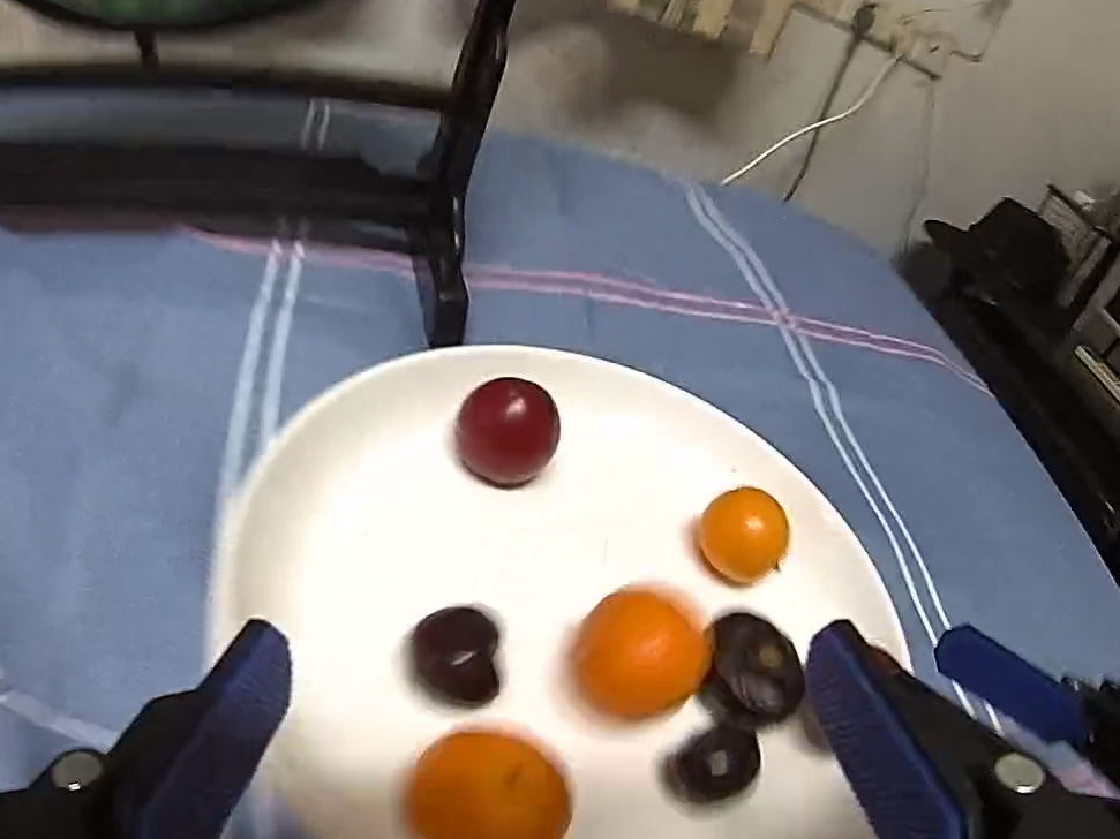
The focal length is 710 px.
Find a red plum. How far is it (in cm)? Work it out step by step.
Position in the image: (506, 431)
Endpoints: (506, 377), (506, 489)
Span in the image = 489 - 377 = 112 px
Physical span: about 4.4 cm
Depth = focal length * physical span / span in the image = 710 * 4.4 / 112 = 27.9 cm
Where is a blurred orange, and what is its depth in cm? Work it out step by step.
Position in the image: (639, 650)
Endpoints: (588, 706), (689, 605)
Span in the image = sqrt((689 - 588)^2 + (706 - 605)^2) = 143 px
Physical span: about 4.6 cm
Depth = focal length * physical span / span in the image = 710 * 4.6 / 143 = 22.8 cm
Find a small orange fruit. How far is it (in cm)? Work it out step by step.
Position in the image: (741, 533)
Endpoints: (709, 569), (778, 501)
Span in the image = sqrt((778 - 709)^2 + (569 - 501)^2) = 97 px
Physical span: about 3.9 cm
Depth = focal length * physical span / span in the image = 710 * 3.9 / 97 = 28.5 cm
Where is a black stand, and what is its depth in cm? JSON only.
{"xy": [181, 186], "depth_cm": 32.2}
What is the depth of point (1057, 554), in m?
0.376
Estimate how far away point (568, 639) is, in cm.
24.7
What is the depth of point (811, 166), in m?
1.107
